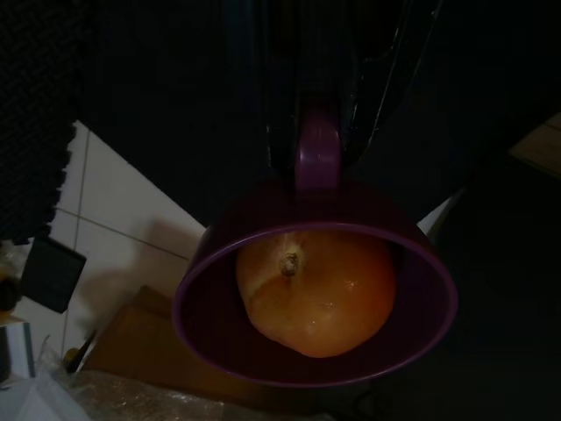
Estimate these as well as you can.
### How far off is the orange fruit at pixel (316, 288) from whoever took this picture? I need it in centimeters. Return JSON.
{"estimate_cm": 10.6}

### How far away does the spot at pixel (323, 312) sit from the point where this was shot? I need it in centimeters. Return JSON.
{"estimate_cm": 10.5}

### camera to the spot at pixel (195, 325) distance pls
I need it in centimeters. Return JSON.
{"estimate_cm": 11.7}

